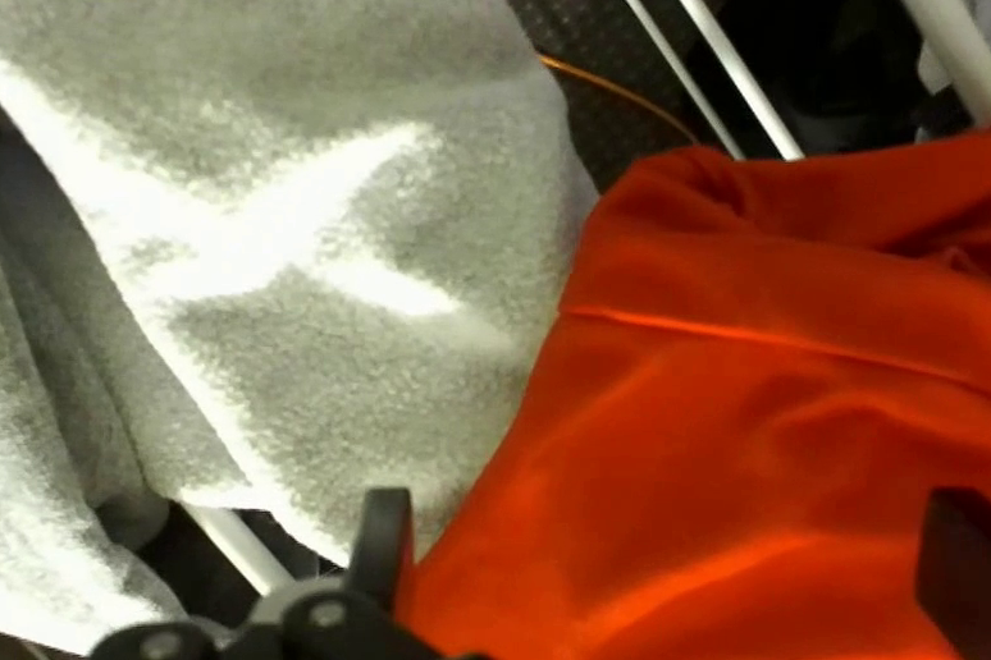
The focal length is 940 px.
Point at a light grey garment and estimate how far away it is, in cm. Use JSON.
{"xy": [291, 122], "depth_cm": 20.7}
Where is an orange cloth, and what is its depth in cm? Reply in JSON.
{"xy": [872, 326], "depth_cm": 19.1}
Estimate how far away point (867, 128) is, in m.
0.642
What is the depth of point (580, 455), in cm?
19.6
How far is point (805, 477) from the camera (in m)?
0.190
